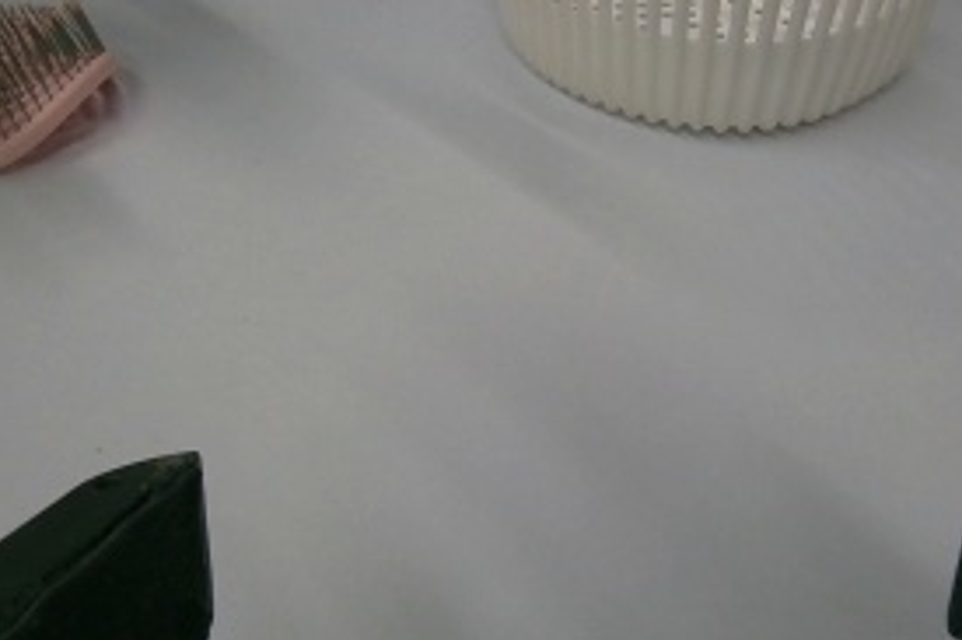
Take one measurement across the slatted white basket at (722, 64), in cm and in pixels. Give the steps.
True size ≈ 11.9 cm
Opposite edges: (529, 66), (904, 66)
Size in the image = 904 - 529 = 375 px
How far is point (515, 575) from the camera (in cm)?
16.1
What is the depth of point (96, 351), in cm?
21.2
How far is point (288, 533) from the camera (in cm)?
17.2
